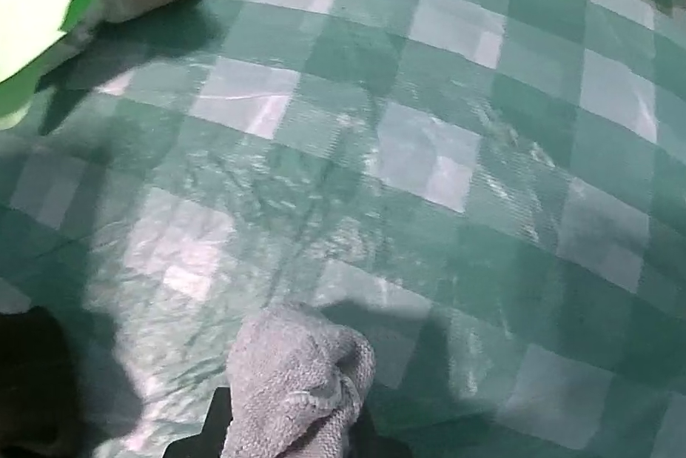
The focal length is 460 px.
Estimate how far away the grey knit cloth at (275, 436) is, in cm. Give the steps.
Physical size ≈ 2.4 cm
Edge pixels: (228, 431), (345, 445)
Apparent size = sqrt((345 - 228)^2 + (445 - 431)^2) = 118 px
Depth = focal length * physical size / apparent size = 460 * 2.4 / 118 = 9.4 cm
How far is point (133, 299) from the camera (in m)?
0.16
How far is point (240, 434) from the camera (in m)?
0.09
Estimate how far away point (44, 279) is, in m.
0.16
